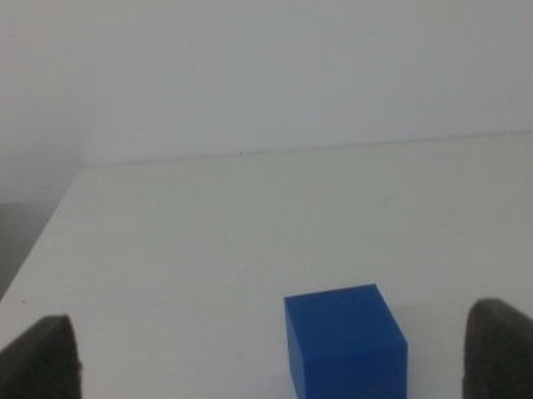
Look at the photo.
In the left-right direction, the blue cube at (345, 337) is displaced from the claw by 3.7 cm to the right.
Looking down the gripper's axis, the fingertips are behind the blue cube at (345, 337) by 15.3 cm.
